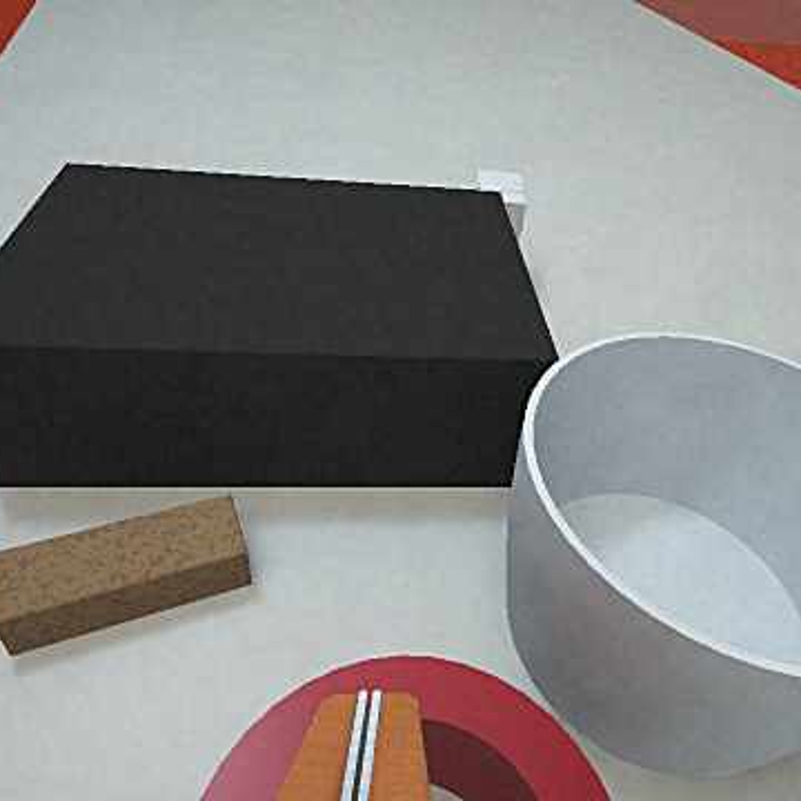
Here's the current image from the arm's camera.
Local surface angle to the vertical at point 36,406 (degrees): 0 degrees
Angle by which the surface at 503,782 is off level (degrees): 90 degrees
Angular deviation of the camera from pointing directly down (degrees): 48 degrees
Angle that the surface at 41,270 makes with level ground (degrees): 0 degrees
